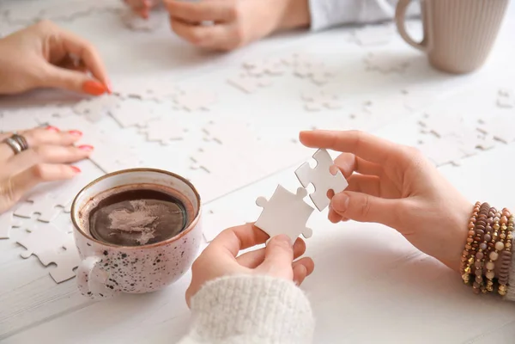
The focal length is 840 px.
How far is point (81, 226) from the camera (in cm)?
60.0
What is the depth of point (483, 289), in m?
0.625
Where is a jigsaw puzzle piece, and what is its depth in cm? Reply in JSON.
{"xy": [321, 179], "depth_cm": 64.1}
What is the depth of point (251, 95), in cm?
86.4
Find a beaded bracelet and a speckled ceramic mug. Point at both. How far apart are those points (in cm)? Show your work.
Beaded bracelet: pixel (481, 248), depth ≈ 62.0 cm
Speckled ceramic mug: pixel (135, 260), depth ≈ 58.3 cm
Gap across the image ≈ 25.0 cm
Depth gap = 62.0 − 58.3 = 3.7 cm
Straight-line distance = √(gap across the image² + depth gap²) = √(25.0² + 3.7²) = 25.3 cm
